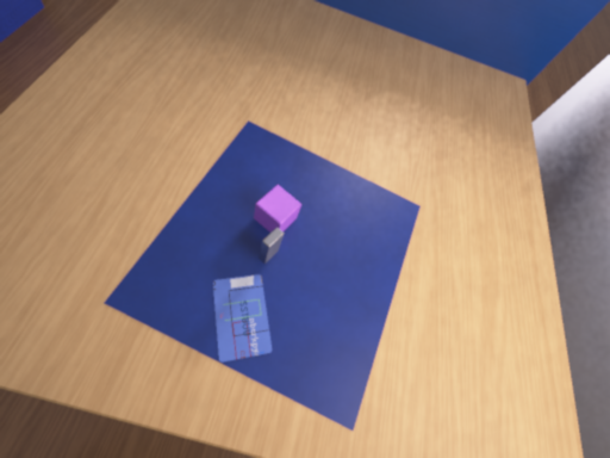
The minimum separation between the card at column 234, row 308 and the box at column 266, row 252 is 0.014m.
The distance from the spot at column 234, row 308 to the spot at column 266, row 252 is 0.070m.
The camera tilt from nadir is 29°.
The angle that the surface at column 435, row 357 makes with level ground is 0°.
